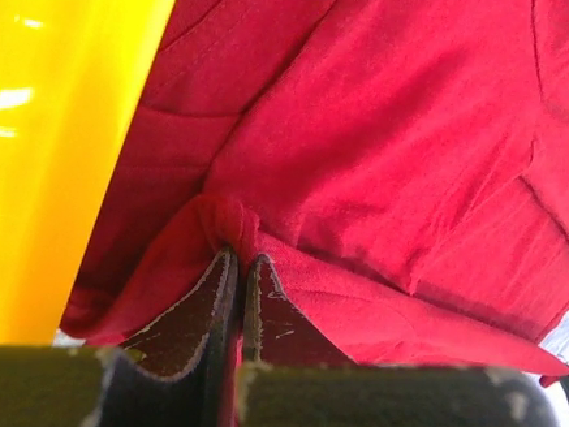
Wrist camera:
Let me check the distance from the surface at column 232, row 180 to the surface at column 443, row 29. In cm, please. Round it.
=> About 10 centimeters.
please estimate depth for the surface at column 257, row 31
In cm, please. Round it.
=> About 16 centimeters.
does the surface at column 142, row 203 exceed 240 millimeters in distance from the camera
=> No.
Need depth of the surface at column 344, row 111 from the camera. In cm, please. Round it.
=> About 20 centimeters.
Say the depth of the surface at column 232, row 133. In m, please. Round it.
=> About 0.17 meters.
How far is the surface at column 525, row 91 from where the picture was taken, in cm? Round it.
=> About 27 centimeters.
